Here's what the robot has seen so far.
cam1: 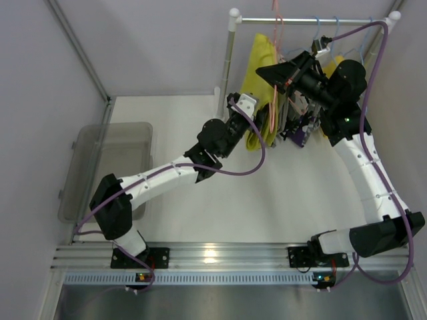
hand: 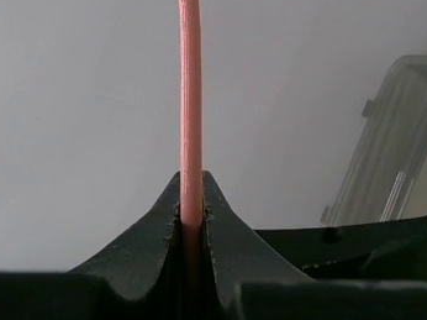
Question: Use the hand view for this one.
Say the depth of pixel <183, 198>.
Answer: roughly 115 mm

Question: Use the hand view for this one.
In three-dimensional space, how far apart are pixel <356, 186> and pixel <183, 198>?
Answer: roughly 806 mm

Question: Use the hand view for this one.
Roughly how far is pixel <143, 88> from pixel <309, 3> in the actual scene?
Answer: roughly 322 mm

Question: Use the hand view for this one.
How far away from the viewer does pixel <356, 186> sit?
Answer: roughly 877 mm

